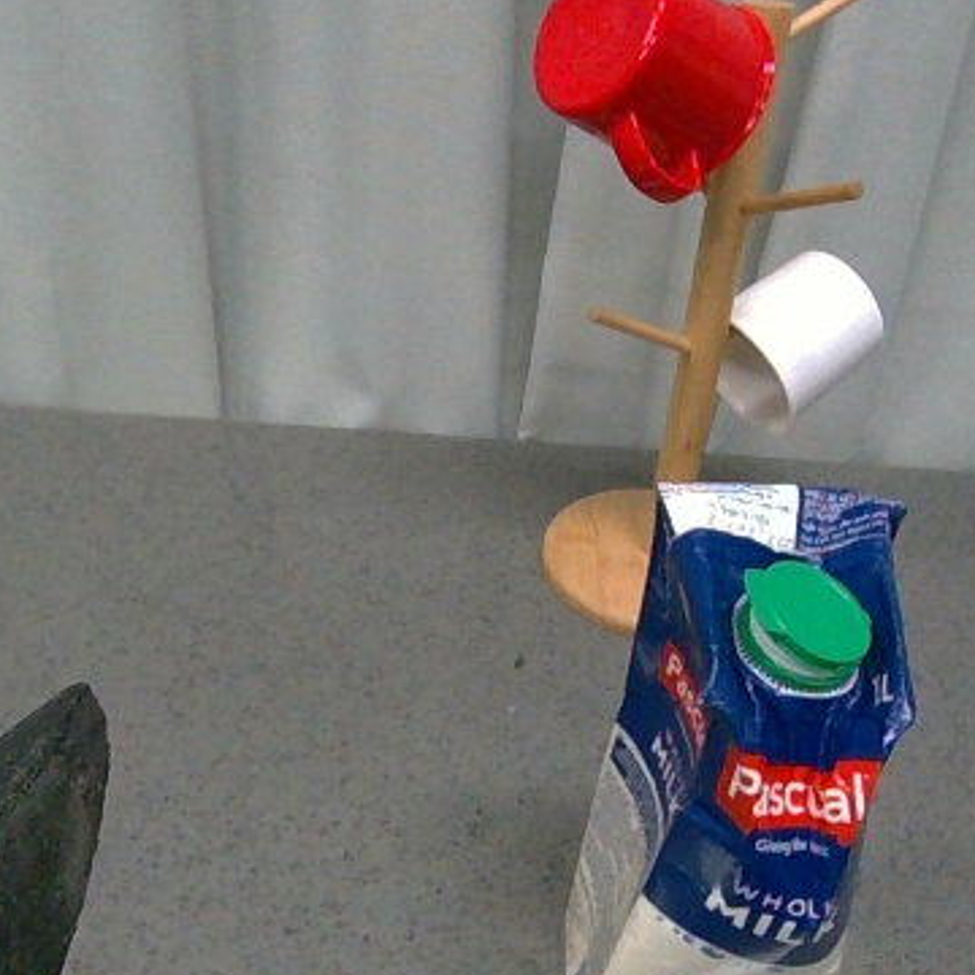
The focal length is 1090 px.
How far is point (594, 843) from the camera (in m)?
0.369
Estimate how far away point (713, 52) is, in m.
0.404
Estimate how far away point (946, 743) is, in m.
0.500
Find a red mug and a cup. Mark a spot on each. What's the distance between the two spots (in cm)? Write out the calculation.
Red mug: at (656, 66), depth ≈ 39.3 cm
Cup: at (808, 323), depth ≈ 51.3 cm
Offset in the image plane ≈ 11.9 cm
Depth offset = 51.3 − 39.3 = 12.0 cm
Straight-line distance = √(offset in the image plane² + depth offset²) = √(11.9² + 12.0²) = 16.9 cm
